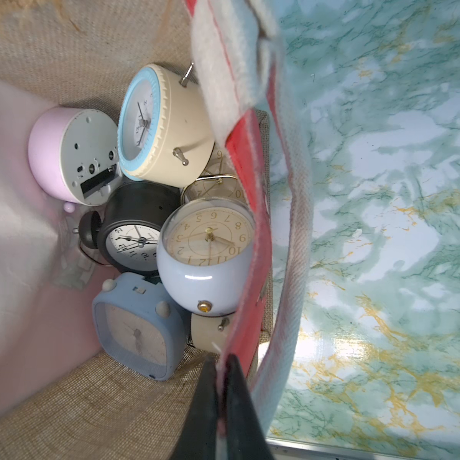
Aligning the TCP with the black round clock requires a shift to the left.
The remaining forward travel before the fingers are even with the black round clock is 159 mm.
